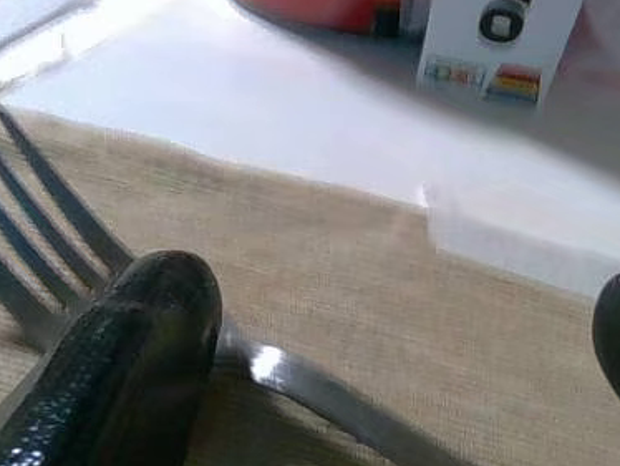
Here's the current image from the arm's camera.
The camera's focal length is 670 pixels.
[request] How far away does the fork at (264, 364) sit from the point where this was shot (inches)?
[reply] 4.4
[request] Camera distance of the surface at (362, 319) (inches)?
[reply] 4.9
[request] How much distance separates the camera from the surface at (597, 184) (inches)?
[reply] 7.4
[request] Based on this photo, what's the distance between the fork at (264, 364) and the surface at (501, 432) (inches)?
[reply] 1.6
